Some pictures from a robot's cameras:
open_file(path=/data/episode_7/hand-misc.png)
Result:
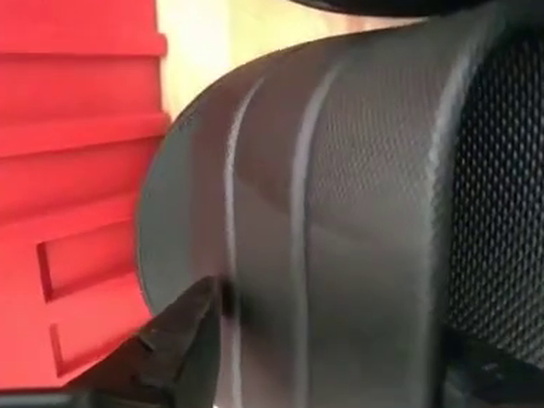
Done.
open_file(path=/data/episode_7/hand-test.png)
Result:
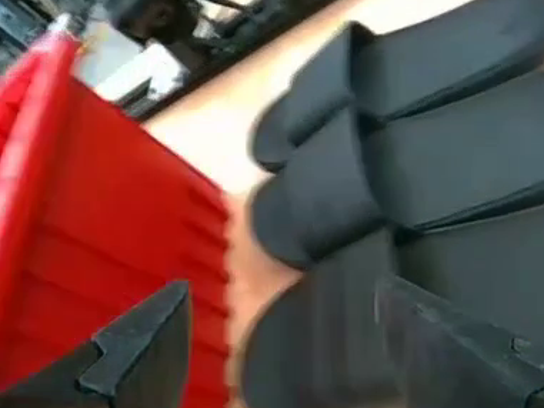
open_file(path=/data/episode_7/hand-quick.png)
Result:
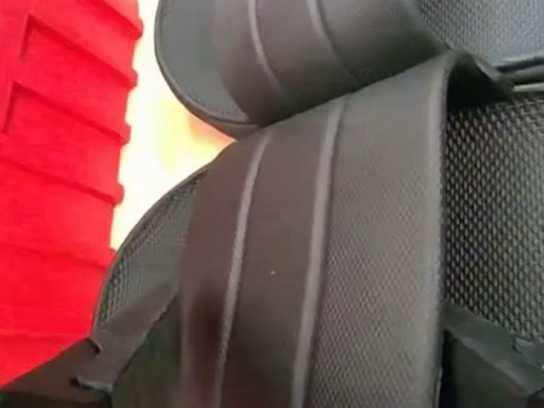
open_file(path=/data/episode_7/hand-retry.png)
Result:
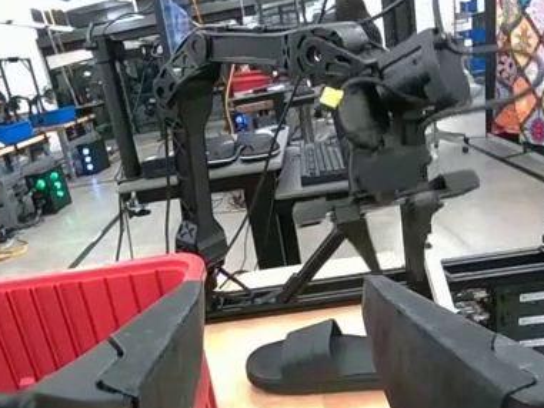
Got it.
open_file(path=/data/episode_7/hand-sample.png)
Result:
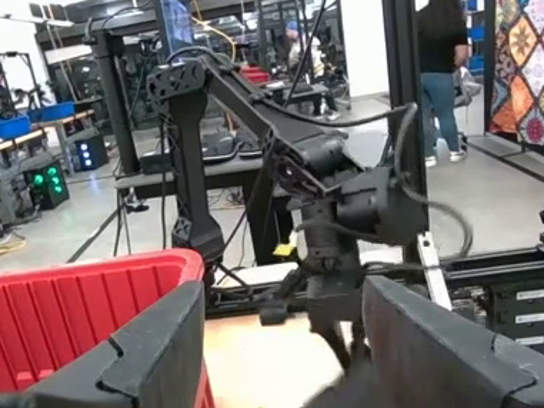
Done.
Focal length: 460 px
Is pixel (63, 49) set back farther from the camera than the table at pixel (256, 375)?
Yes.
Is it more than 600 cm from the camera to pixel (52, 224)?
No.
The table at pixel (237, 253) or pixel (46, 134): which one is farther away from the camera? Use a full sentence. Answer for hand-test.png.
For the table at pixel (237, 253) versus pixel (46, 134), the deeper object is the table at pixel (237, 253).
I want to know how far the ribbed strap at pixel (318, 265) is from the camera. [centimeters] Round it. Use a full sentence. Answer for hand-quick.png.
The picture puts the ribbed strap at pixel (318, 265) at a depth of 9 cm.
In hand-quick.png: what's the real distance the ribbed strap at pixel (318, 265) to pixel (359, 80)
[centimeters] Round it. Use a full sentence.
The Euclidean distance from the ribbed strap at pixel (318, 265) to pixel (359, 80) measures 5 cm.
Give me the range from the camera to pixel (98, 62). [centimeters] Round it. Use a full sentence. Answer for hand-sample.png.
The scene depth at pixel (98, 62) is 119 cm.
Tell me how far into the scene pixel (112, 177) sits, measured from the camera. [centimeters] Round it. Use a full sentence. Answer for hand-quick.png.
The picture puts pixel (112, 177) at a depth of 22 cm.
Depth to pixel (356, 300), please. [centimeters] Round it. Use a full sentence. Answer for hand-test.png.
The z-distance from the camera to pixel (356, 300) is 25 cm.
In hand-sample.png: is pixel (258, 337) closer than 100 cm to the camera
Yes.
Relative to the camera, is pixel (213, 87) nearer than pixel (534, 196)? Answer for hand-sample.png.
Yes.
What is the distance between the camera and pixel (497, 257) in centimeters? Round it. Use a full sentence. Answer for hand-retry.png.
The estimated depth of pixel (497, 257) from the camera is 80 cm.
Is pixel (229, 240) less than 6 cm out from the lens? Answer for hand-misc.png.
No.
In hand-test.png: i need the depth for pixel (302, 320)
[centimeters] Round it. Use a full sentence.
Pixel (302, 320) has a depth from the camera of 28 cm.
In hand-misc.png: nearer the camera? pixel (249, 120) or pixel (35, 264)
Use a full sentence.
Of pixel (249, 120) and pixel (35, 264), the one in front from the camera's view is pixel (249, 120).
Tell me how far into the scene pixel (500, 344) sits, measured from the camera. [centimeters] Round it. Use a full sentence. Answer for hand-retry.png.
Pixel (500, 344) has a depth from the camera of 7 cm.
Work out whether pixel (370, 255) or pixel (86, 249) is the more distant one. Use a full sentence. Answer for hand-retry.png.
Between pixel (370, 255) and pixel (86, 249), the one lying at greater depth is pixel (86, 249).
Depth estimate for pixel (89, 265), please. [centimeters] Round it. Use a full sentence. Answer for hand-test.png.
Pixel (89, 265) appears at a camera distance of 27 cm.
